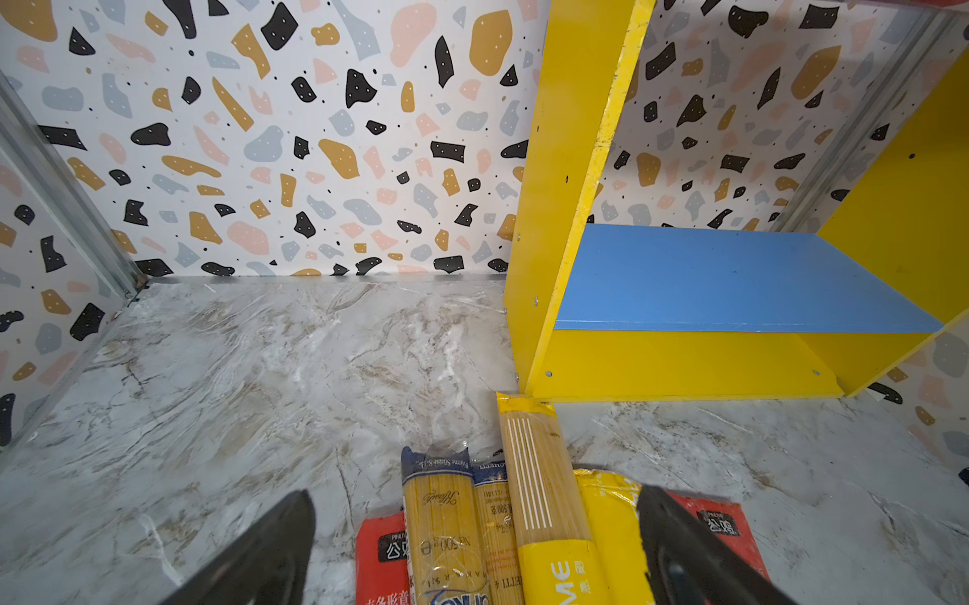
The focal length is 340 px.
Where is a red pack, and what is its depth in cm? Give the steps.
Pixel: (381, 551)
Edge pixels: (356, 558), (407, 558)
Apparent size = 407 - 356 = 51 px
True size ≈ 4.6 cm
Depth = focal length · true size / apparent size = 340 · 4.6 / 51 = 30.7 cm
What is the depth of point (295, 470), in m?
0.372
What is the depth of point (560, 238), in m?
0.312
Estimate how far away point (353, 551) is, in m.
0.327
